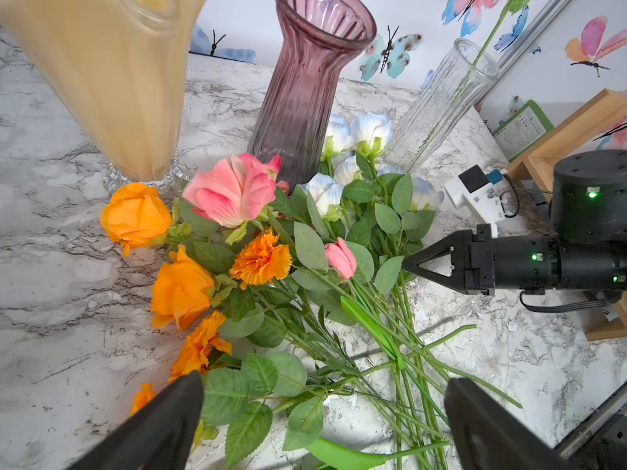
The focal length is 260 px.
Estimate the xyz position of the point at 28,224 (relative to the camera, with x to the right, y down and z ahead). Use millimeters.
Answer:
(-289, -10, 279)

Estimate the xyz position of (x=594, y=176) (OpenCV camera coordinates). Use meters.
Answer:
(0.217, -0.043, 0.196)

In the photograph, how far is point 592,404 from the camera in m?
0.41

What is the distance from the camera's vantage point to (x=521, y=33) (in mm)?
643

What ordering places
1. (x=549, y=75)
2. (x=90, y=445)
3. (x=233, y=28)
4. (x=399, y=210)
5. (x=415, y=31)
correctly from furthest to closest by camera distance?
(x=549, y=75) > (x=415, y=31) > (x=233, y=28) > (x=399, y=210) > (x=90, y=445)

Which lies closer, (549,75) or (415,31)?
(415,31)

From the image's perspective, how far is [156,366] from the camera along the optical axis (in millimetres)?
260

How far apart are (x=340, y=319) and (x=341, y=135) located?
24.4cm

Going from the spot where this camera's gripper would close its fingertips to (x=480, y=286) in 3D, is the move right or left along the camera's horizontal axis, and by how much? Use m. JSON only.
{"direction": "right", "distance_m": 0.166}

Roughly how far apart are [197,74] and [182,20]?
0.33 m

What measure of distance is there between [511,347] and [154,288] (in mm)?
507

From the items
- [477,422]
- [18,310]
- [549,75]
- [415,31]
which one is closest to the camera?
[477,422]

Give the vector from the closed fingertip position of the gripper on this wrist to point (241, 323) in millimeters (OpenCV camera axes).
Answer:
(-76, 32, 175)

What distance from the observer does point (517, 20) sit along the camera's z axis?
0.61m

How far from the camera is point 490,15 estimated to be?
584 mm

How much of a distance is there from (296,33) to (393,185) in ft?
0.76

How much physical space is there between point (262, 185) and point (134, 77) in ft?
0.36

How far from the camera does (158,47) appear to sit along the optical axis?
16.9 centimetres

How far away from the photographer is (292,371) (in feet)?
0.82

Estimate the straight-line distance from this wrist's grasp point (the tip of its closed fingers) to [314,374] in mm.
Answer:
206

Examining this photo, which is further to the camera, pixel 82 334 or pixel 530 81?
pixel 530 81

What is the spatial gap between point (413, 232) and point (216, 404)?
316 millimetres

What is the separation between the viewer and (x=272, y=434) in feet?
0.86

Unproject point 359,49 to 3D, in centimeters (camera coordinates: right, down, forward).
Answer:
(4.1, -15.3, 23.4)

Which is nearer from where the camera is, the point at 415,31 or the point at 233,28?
the point at 233,28

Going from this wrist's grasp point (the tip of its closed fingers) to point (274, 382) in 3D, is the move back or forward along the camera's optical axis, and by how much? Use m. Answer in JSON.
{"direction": "forward", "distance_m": 0.140}

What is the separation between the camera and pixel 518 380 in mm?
387
